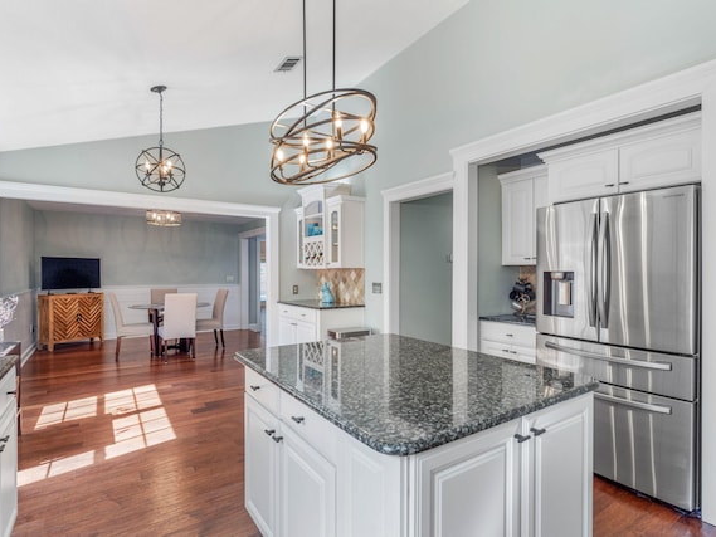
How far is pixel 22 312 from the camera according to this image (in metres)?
5.89

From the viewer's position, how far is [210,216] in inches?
316

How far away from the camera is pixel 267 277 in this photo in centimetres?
554

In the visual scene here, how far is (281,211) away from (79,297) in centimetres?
396

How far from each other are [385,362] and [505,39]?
2.64 metres

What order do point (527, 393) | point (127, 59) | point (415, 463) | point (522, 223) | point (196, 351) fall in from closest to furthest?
1. point (415, 463)
2. point (527, 393)
3. point (127, 59)
4. point (522, 223)
5. point (196, 351)

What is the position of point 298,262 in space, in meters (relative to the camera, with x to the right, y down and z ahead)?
(-0.79, -0.08, 5.58)

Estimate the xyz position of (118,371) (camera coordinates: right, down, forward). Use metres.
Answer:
(-3.02, 1.31, 5.29)

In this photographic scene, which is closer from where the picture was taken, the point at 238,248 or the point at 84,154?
the point at 84,154

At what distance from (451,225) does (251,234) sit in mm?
4802

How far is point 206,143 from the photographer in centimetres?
507

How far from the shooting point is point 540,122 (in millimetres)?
2809

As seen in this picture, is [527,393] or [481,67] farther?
[481,67]

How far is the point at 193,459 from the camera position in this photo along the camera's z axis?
284 centimetres

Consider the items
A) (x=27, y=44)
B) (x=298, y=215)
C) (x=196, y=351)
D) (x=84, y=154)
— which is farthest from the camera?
(x=196, y=351)

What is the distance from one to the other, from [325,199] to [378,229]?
0.76 metres

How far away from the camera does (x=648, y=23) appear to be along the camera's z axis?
7.62 ft

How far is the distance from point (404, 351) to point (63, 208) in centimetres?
729

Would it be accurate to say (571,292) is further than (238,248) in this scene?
No

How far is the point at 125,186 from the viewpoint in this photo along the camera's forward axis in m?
4.59

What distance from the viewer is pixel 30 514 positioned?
2209 millimetres

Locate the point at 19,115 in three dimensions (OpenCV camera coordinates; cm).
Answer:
(-256, -116, 316)

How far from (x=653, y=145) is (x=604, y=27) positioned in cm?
79
